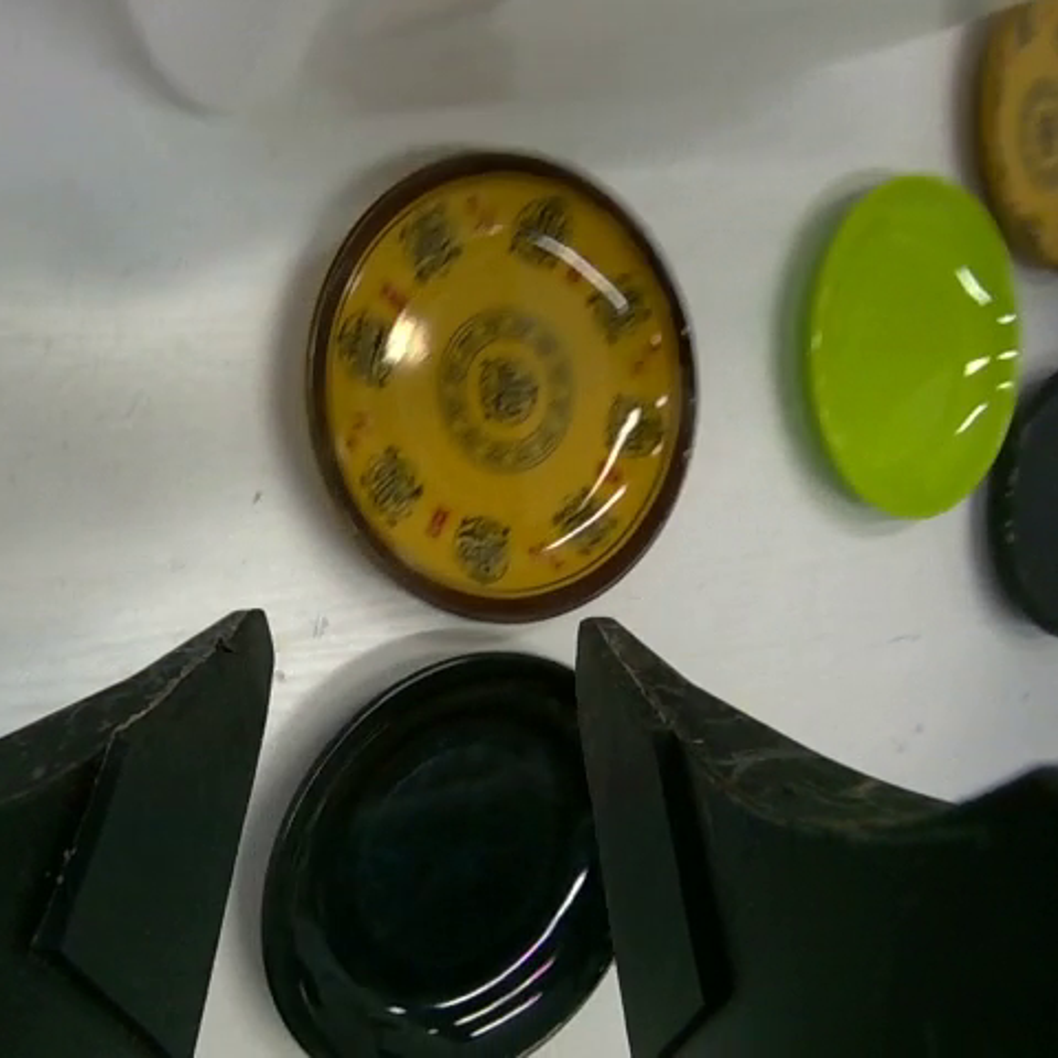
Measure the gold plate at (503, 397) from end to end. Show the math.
Actual size ~ 14.9 cm
Endpoints: (501, 155), (501, 620)
Size in the image = 620 - 155 = 465 px
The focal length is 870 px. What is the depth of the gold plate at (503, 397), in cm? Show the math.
Depth = focal length * actual size / size in the image = 870 * 14.9 / 465 = 27.9 cm
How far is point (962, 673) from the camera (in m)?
0.45
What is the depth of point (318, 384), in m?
0.25
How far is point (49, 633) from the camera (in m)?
0.23
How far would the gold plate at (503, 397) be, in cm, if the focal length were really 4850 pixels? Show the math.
Depth = focal length * actual size / size in the image = 4850 * 14.9 / 465 = 155.4 cm
